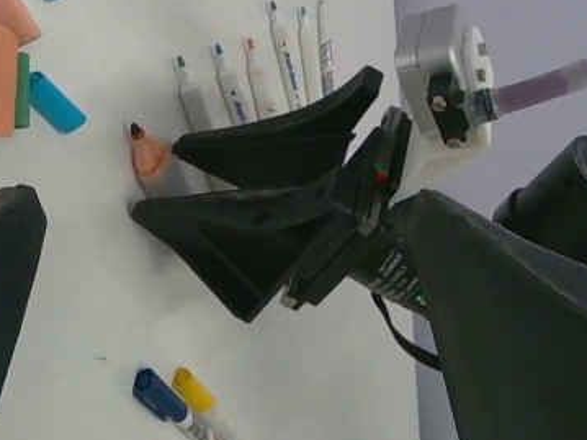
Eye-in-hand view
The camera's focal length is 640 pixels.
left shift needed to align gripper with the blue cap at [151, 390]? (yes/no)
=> yes
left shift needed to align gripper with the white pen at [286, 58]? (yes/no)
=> no
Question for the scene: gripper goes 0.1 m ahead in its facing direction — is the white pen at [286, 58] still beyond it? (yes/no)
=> yes
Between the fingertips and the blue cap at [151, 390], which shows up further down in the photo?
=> the blue cap at [151, 390]
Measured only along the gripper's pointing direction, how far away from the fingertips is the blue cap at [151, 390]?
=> 17 mm
